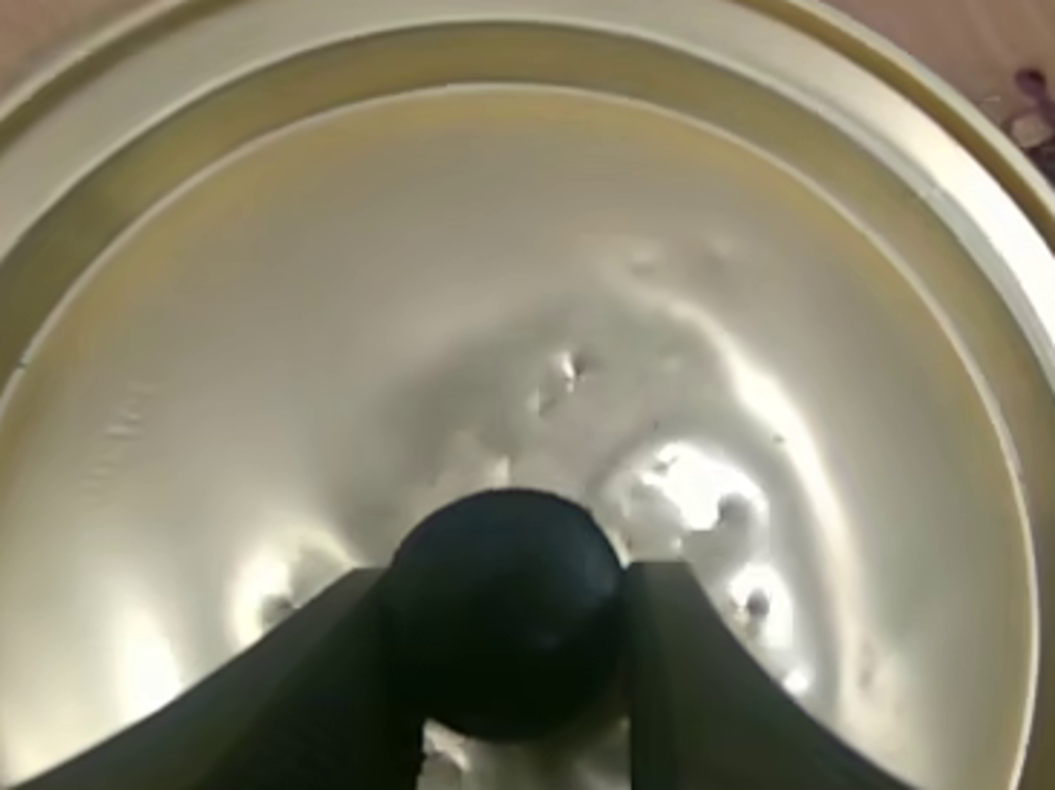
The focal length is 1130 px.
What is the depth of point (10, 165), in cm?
13.6
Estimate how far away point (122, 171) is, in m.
0.14
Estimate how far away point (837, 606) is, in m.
0.14
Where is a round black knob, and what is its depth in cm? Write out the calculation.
Pixel: (500, 592)
Endpoints: (501, 491), (501, 739)
Span in the image = 739 - 491 = 248 px
Actual span: about 2.7 cm
Distance = focal length * actual span / span in the image = 1130 * 2.7 / 248 = 12.3 cm
